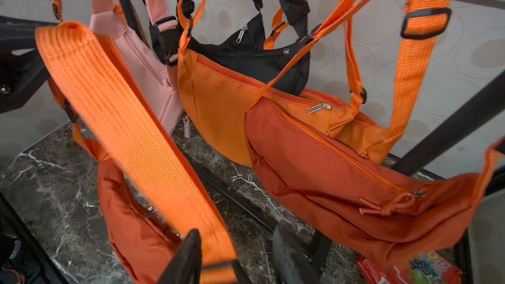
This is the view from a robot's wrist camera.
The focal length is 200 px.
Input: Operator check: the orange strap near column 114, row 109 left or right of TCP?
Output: left
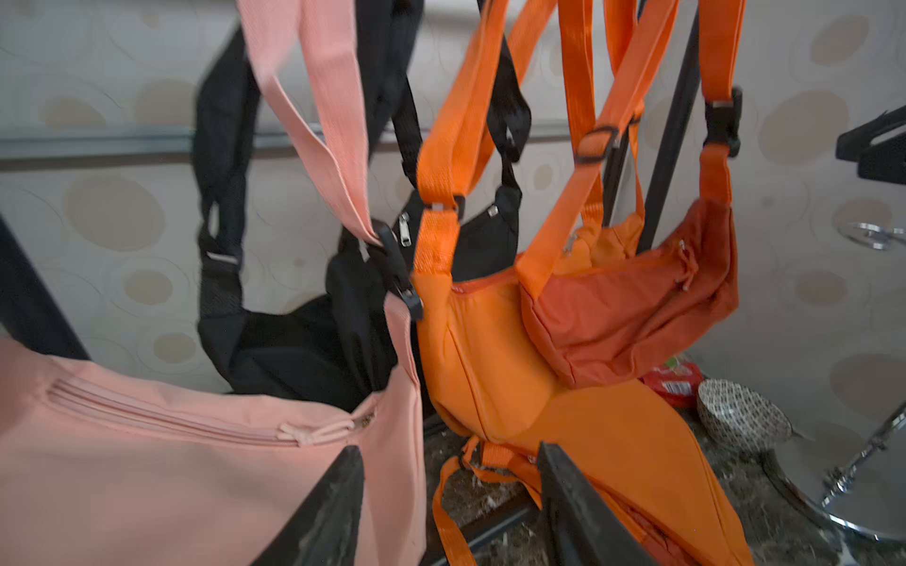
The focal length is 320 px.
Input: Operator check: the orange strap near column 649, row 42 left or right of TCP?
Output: right
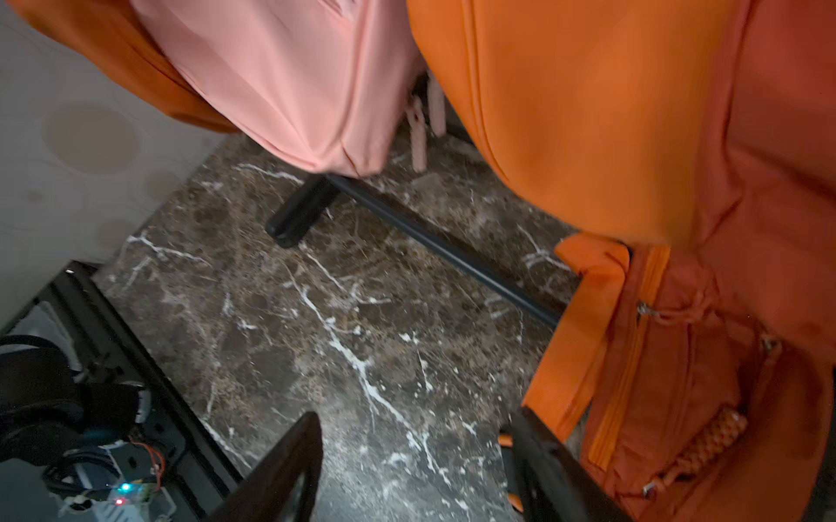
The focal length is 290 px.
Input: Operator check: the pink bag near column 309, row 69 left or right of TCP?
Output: left
